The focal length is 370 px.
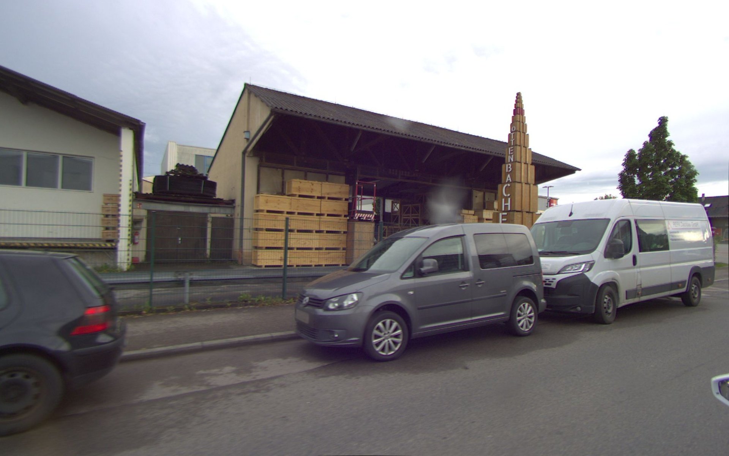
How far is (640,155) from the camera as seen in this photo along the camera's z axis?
24062 millimetres

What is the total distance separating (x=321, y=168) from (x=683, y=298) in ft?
44.4

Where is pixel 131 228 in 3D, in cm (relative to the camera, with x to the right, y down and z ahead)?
(-967, -9, 1534)

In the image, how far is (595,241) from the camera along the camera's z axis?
7.17 m

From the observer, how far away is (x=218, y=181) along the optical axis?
20558 millimetres

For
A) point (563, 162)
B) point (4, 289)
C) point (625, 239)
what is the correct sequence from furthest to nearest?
point (563, 162), point (625, 239), point (4, 289)

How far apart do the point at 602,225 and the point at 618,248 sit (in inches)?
19.5

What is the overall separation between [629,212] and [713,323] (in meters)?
2.39

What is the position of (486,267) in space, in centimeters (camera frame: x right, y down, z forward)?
(187, 55, 587)

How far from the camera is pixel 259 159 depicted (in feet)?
52.0

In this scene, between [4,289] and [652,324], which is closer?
[4,289]

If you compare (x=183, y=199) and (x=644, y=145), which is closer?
(x=183, y=199)

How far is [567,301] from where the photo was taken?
22.8 feet

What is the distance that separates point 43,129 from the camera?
43.1 feet

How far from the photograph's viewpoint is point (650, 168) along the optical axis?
23668mm

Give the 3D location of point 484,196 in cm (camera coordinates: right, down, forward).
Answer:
(720, -203, 2295)

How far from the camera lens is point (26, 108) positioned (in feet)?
42.3

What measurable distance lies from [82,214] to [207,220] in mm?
4491

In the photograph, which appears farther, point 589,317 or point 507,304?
point 589,317

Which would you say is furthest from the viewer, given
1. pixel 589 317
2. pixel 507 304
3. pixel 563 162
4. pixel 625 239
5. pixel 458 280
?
pixel 563 162

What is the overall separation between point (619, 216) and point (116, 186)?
1619 centimetres

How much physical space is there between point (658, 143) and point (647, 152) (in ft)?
3.02

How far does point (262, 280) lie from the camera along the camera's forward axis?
8.14 meters
